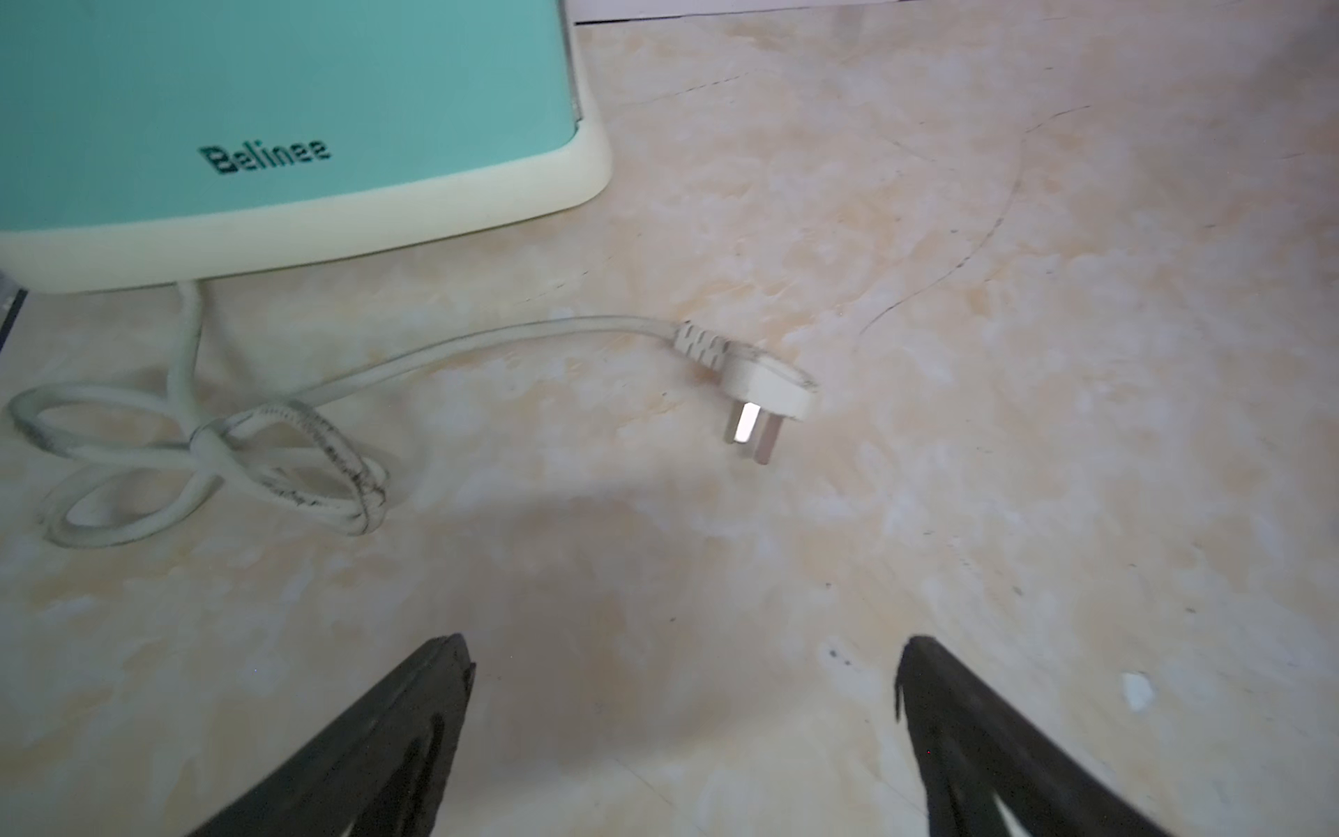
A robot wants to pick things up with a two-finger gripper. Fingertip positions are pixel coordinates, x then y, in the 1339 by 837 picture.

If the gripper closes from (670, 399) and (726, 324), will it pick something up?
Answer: Yes

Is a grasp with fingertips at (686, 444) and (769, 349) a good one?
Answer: Yes

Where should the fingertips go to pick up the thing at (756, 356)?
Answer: [[679, 434], [756, 342]]

